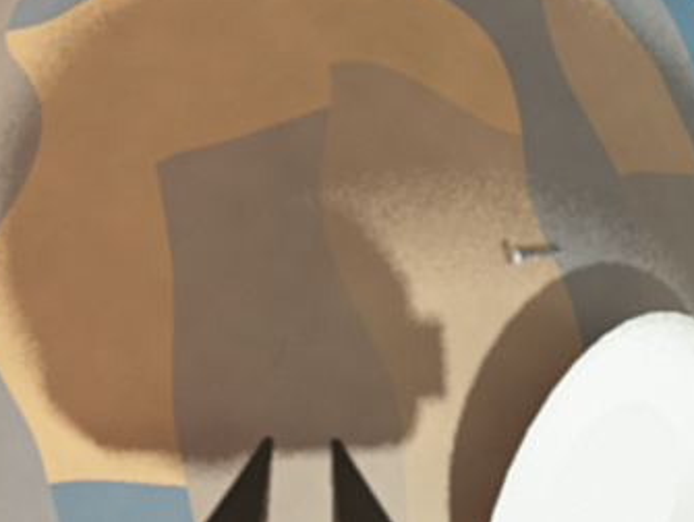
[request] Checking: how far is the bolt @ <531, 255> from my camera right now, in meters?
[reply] 0.138 meters from the camera.
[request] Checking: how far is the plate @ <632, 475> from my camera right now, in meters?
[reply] 0.131 meters from the camera.
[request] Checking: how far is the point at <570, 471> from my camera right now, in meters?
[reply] 0.127 meters from the camera.
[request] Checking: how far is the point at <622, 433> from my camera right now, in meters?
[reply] 0.133 meters from the camera.
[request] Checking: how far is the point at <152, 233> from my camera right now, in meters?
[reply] 0.123 meters from the camera.
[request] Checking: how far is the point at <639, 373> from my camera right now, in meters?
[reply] 0.131 meters from the camera.
